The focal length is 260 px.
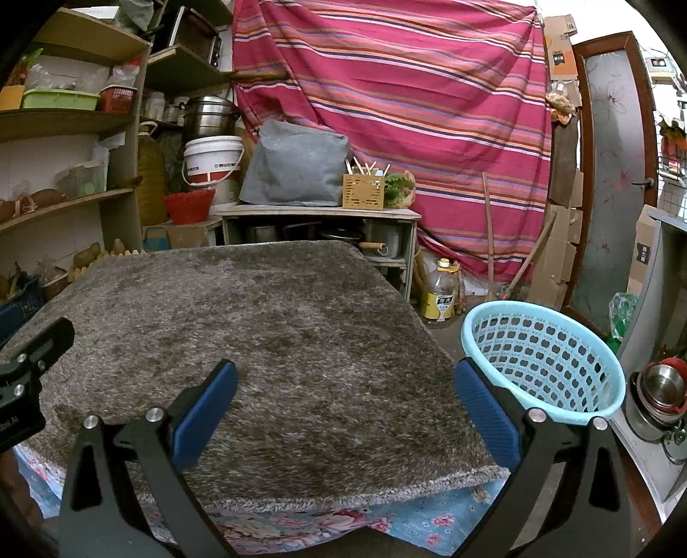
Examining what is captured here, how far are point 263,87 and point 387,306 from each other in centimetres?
135.4

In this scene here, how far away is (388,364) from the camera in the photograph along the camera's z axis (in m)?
0.241

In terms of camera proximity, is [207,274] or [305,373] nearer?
[305,373]

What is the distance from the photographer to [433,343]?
0.274 meters

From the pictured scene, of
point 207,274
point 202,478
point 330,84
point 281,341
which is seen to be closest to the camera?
point 202,478

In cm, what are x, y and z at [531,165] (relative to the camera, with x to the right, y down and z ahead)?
(111.6, -69.3, 116.9)

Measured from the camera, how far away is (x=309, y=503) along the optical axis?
0.407 feet

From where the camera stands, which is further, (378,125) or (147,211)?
(378,125)

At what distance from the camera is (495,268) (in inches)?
54.84

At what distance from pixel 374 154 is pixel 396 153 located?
0.366 ft

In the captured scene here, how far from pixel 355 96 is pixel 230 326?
1.247m

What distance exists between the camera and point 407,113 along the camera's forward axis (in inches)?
43.52

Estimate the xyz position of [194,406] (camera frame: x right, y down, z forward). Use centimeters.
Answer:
(-5.0, 4.1, 7.1)

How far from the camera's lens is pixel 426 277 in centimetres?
125.2

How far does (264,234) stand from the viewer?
3.432ft

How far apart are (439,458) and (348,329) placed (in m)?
0.175

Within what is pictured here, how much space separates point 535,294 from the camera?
144.0cm
